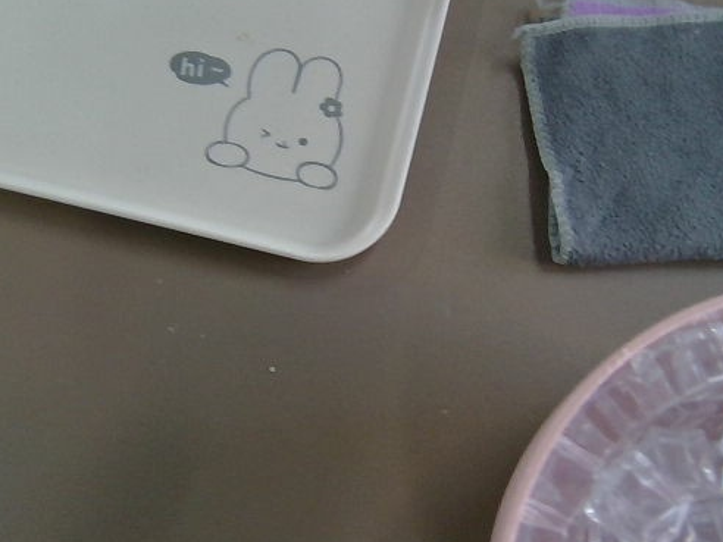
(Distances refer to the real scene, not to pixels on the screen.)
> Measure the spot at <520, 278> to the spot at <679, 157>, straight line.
About 0.089 metres
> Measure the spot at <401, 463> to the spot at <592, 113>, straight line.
About 0.176 metres
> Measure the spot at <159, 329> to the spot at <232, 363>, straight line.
About 0.035 metres
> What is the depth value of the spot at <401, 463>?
About 0.280 metres
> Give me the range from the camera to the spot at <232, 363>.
About 0.286 metres
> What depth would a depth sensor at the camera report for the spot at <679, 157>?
About 0.307 metres
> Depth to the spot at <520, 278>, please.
About 0.301 metres
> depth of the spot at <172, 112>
About 0.309 metres
